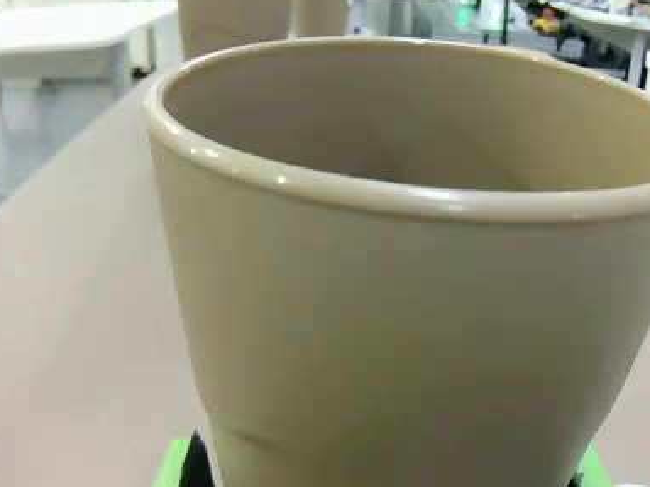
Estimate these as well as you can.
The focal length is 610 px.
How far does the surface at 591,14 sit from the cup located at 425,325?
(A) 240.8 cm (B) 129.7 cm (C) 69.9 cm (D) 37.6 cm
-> (A) 240.8 cm
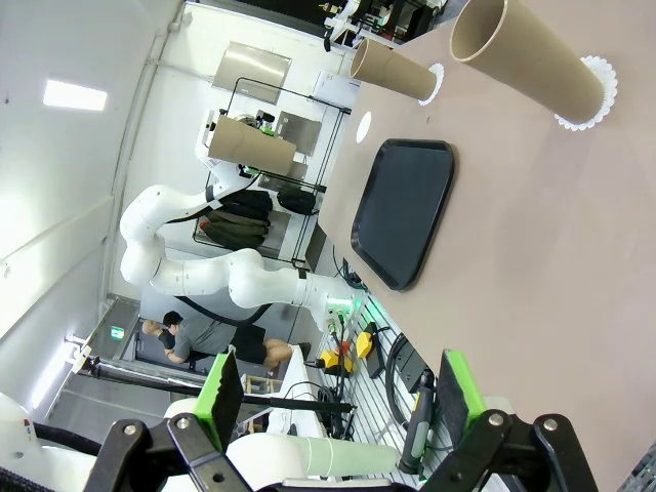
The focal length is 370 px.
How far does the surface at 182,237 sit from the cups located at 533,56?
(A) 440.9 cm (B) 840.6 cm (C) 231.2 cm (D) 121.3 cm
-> (A) 440.9 cm
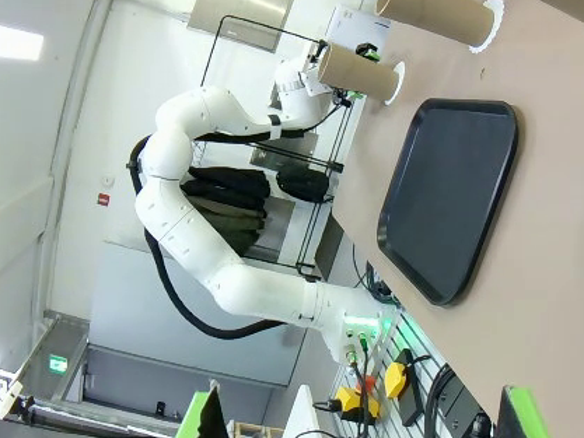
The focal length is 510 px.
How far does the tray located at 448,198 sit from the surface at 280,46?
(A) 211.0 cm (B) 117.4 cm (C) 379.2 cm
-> (C) 379.2 cm
